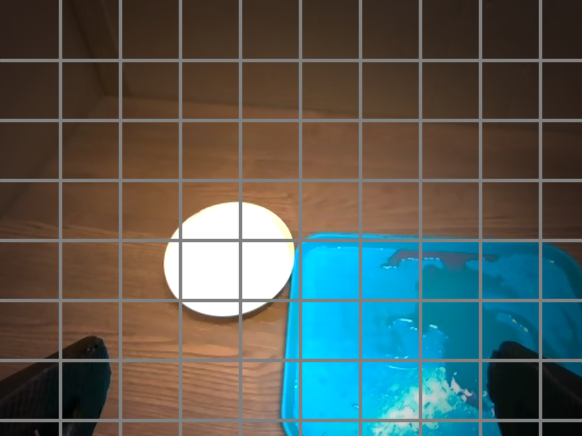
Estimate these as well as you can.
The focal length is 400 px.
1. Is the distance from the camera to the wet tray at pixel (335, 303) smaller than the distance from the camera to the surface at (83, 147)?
yes
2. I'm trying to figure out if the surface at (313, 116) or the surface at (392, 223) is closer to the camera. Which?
surface at (392, 223)
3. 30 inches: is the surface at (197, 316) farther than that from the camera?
no
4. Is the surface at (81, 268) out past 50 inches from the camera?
no
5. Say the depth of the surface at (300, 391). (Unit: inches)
18.3
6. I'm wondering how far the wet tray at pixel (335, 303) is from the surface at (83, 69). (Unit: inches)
29.9
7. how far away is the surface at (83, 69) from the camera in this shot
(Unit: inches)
34.3
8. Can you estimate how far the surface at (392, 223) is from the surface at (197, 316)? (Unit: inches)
13.2
